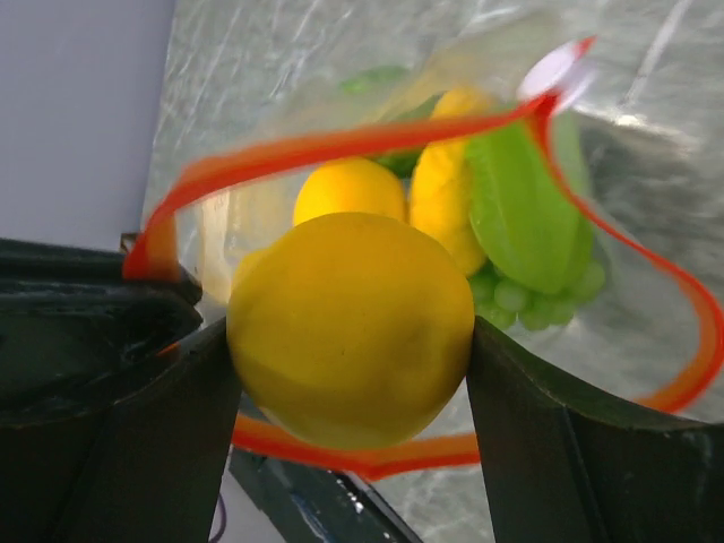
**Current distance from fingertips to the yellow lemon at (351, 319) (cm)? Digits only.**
3.8

